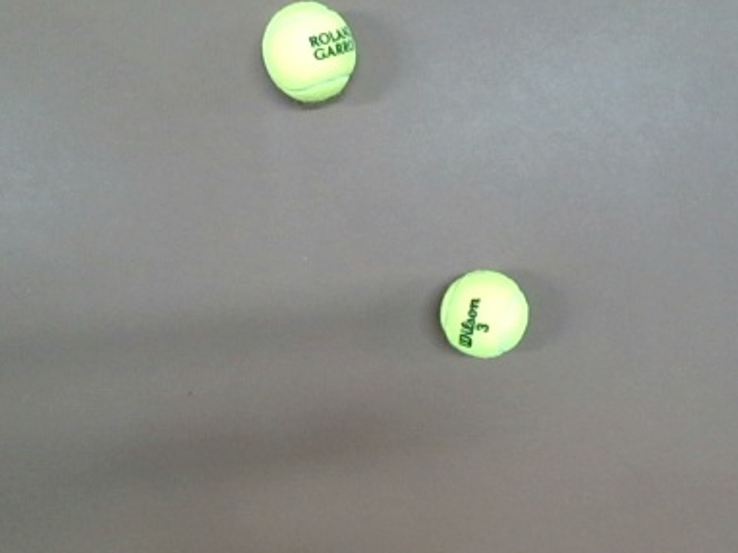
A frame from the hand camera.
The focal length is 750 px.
Question: how wide is the yellow tennis ball at pixel (310, 43), more than 3 centimetres?
(a) No (b) Yes
Answer: (b)

Question: I'd like the distance from the camera to the yellow tennis ball at pixel (310, 43).
(a) 24.9 centimetres (b) 52.7 centimetres (c) 111.5 centimetres (d) 235.6 centimetres
Answer: (b)

